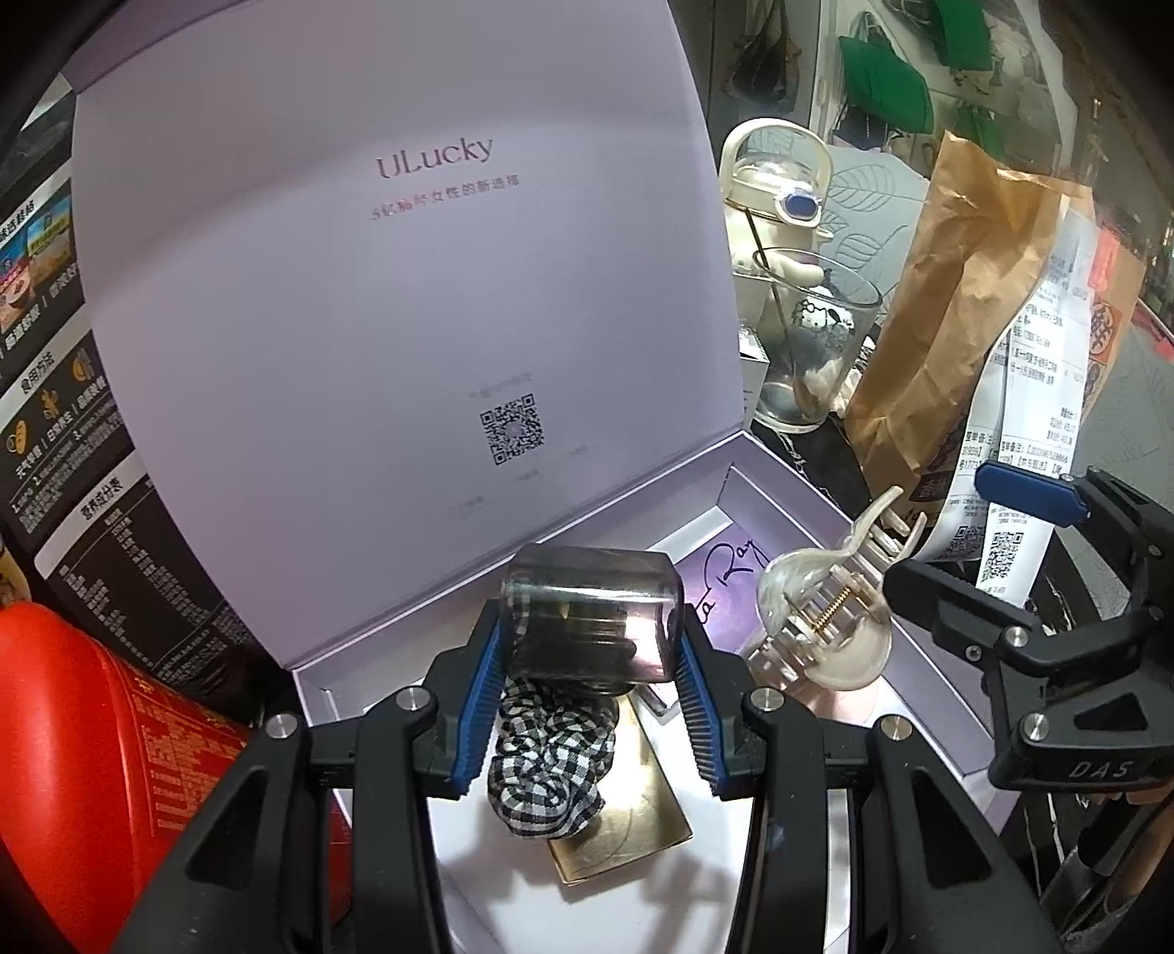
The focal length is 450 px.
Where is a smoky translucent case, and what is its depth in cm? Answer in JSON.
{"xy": [591, 624], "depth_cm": 9.5}
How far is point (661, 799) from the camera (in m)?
0.120
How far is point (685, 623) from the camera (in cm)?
10.4
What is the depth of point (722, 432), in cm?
19.8
